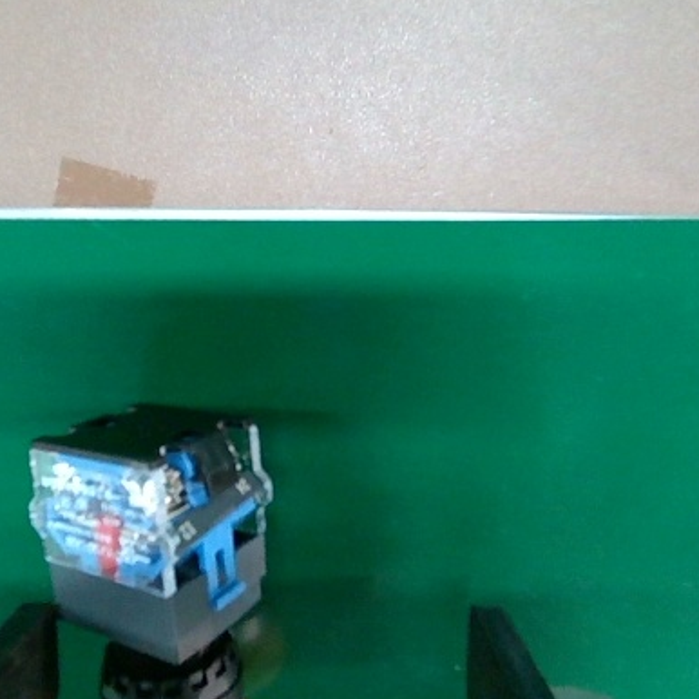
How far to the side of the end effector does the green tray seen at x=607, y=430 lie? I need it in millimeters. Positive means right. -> 72
